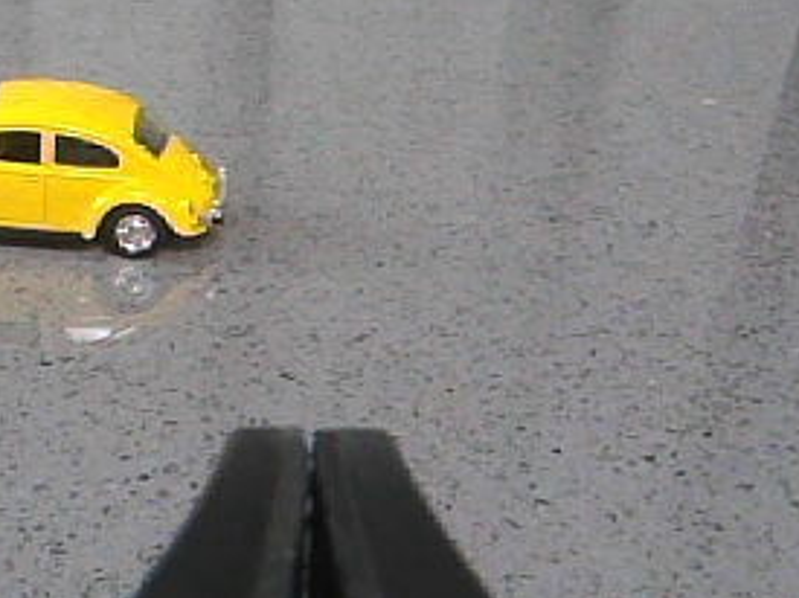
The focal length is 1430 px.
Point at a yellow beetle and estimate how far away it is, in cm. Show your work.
Pixel: (62, 155)
Edges: (26, 227), (39, 80)
Apparent size = √((39 - 26)² + (227 - 80)²) = 148 px
Actual size ≈ 4.4 cm
Distance = focal length × actual size / apparent size = 1430 × 4.4 / 148 = 42.5 cm
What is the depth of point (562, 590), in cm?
29.4
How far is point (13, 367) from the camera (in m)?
0.35
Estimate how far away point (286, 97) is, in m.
0.54
